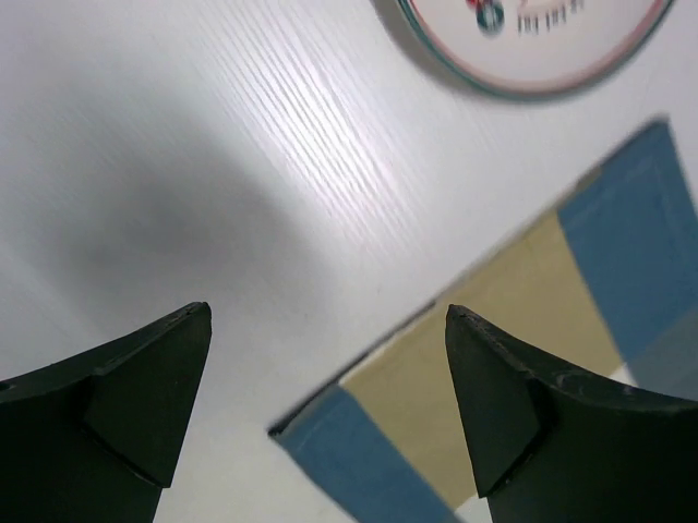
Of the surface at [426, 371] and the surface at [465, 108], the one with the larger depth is the surface at [426, 371].
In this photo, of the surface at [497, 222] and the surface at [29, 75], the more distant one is the surface at [497, 222].
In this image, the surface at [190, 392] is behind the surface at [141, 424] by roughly 3.2 centimetres.
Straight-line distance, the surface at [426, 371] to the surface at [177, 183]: 21.7 centimetres.
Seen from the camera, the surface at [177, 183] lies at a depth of 24.6 centimetres.
